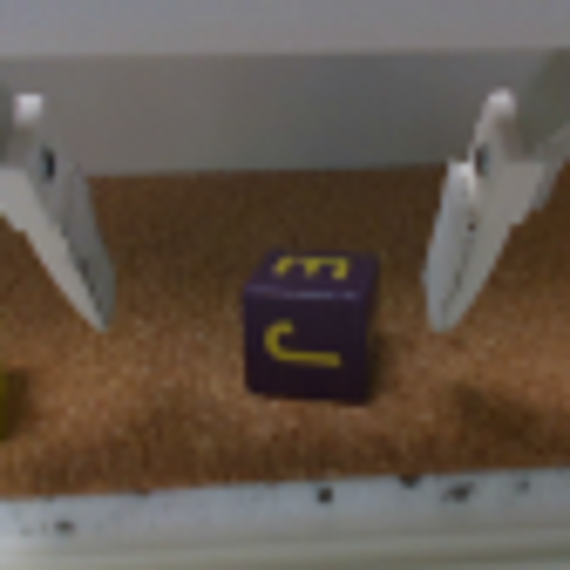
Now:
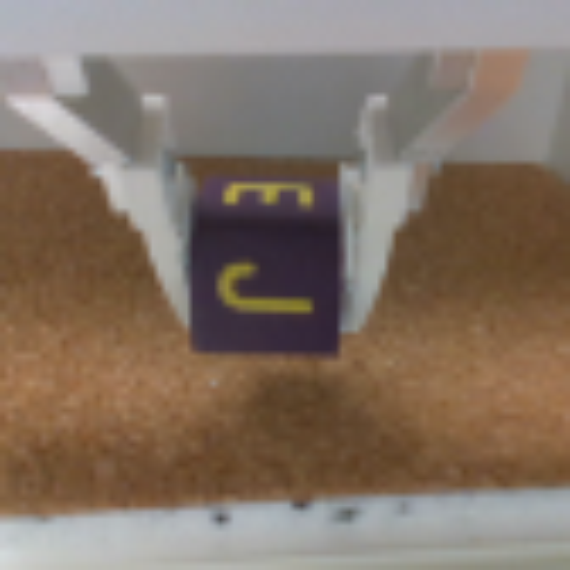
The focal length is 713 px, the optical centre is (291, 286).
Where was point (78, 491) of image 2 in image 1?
[177, 466]
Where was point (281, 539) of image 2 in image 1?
[389, 517]
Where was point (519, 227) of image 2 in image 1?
out of view
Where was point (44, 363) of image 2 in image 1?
[138, 351]
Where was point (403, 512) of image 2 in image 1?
[522, 489]
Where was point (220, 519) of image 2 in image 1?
[324, 495]
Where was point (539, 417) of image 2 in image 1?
out of view
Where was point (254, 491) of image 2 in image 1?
[358, 465]
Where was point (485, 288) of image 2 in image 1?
out of view
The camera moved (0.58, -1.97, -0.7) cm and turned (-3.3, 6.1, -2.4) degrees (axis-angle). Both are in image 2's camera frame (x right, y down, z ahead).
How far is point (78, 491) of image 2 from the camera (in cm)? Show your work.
Match in image 1: (177, 466)
Lens distortion: small
Corrected for the turn = (177, 466) rotated by (3.3, -6.1, 2.4) degrees = (93, 420)
Parallax in y = 420 - 491 = -71 px
Pixels from centre = 420 - 286 = 134 px
Depth = (focal length · move down - pixels from centre · move ahead) / parallax = (713 · (-1.97) - 134 · (-0.7)) / (-71) = (-1404.61 - (-93.8)) / (-71) = -1310.81 / (-71) = 18.5 cm
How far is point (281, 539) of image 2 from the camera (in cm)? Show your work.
Match in image 1: (389, 517)
Lens distortion: small
Corrected for the turn = (389, 517) rotated by (3.3, -6.1, 2.4) degrees = (303, 473)
Parallax in y = 473 - 539 = -66 px
Pixels from centre = 473 - 286 = 187 px
Depth = (focal length · move down - pixels from centre · move ahead) / parallax = (713 · (-1.97) - 187 · (-0.7)) / (-66) = (-1404.61 - (-130.9)) / (-66) = -1273.71 / (-66) = 19.3 cm
